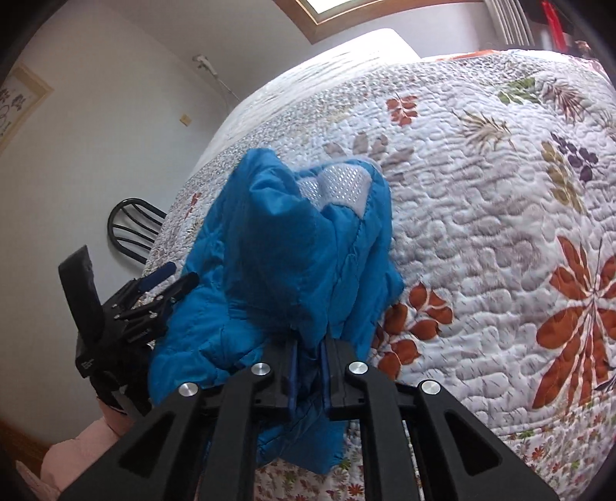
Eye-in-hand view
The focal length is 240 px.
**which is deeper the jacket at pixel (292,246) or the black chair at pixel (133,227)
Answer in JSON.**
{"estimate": "black chair"}

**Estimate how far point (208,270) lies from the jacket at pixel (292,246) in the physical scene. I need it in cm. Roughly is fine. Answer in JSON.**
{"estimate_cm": 13}

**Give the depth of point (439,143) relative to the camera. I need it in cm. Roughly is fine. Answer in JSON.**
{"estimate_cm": 23}

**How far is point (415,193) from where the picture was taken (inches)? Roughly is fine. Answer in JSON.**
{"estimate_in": 9}

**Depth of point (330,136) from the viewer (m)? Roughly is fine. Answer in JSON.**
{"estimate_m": 0.37}

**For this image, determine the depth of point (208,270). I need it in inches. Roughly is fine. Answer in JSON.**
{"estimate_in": 8}

